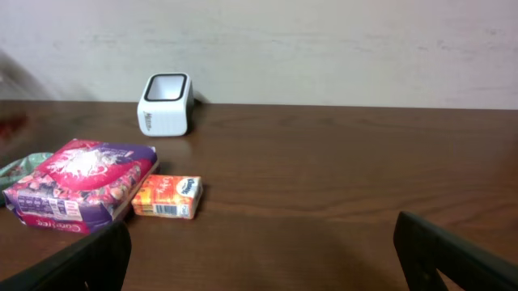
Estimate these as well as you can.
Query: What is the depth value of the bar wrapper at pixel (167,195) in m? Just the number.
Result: 0.306
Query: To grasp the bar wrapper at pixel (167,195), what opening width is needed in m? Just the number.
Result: 0.050
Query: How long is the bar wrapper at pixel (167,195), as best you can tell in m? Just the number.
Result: 0.075
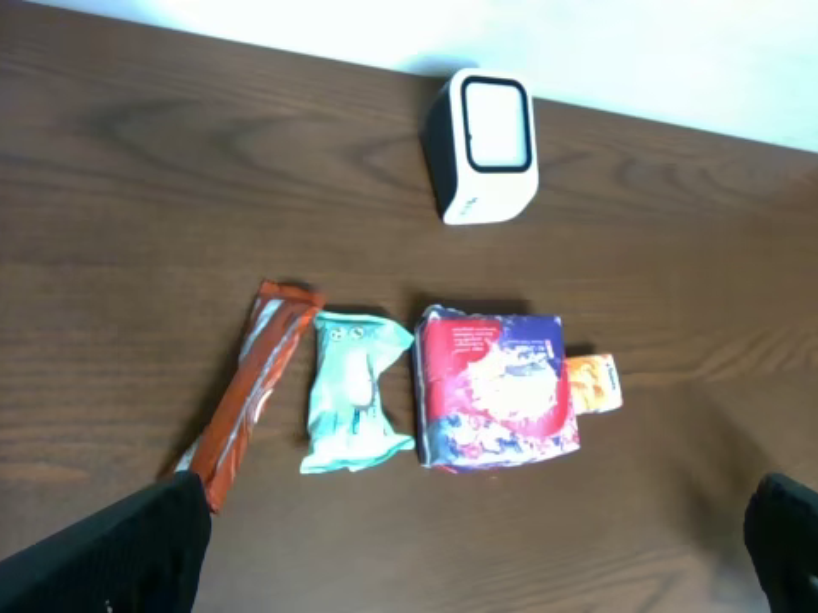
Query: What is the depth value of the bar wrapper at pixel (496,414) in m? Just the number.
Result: 0.430
